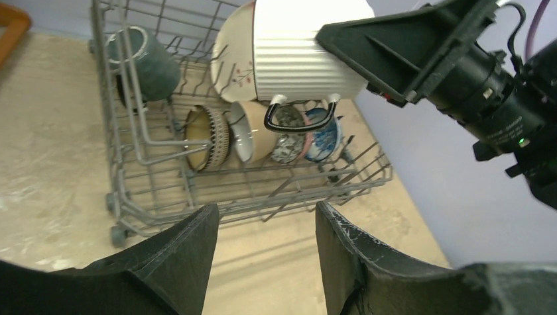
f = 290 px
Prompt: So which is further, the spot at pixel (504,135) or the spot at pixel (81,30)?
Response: The spot at pixel (81,30)

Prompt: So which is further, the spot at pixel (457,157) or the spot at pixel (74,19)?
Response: The spot at pixel (457,157)

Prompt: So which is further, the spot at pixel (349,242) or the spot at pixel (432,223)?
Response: The spot at pixel (432,223)

